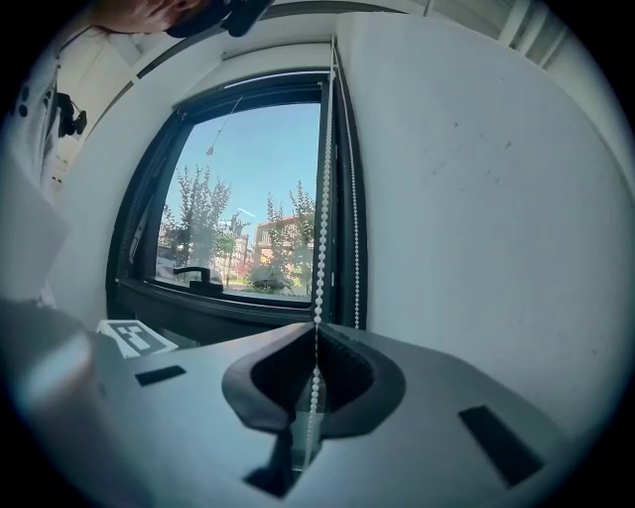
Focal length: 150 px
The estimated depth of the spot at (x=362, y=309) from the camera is 202 millimetres.
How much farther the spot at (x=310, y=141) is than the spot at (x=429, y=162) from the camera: 345 millimetres.
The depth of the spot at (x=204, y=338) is 247 millimetres.
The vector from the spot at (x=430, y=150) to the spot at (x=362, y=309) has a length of 197 millimetres.
